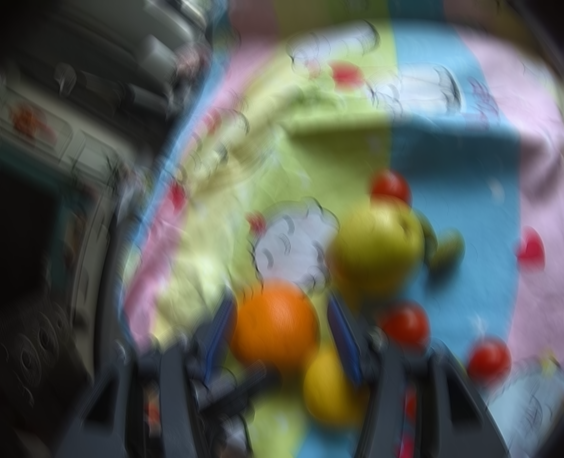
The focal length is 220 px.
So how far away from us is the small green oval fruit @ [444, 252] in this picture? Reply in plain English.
Looks like 10.4 cm.

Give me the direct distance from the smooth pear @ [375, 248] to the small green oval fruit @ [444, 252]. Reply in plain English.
Around 5.5 cm, point to point.

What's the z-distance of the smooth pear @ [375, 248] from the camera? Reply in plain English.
9.5 cm or so.

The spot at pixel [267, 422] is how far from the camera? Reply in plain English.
Its depth is about 11.6 cm.

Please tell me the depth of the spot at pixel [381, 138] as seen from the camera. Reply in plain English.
The spot at pixel [381, 138] sits about 14.2 cm away.

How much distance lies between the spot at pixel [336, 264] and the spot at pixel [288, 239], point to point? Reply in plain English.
Best guess: 6.3 cm.

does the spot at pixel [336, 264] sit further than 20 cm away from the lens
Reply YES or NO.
NO

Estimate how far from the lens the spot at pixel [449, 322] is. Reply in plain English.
The spot at pixel [449, 322] sits about 10.0 cm away.

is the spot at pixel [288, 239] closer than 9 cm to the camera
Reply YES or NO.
NO

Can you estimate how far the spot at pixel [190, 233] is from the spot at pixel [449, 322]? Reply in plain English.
27.1 cm

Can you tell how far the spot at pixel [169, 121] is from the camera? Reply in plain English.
102.7 cm from the camera.

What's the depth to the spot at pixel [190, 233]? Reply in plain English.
Maybe 24.9 cm.

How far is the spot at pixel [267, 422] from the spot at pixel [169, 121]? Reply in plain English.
It's about 140.0 cm.

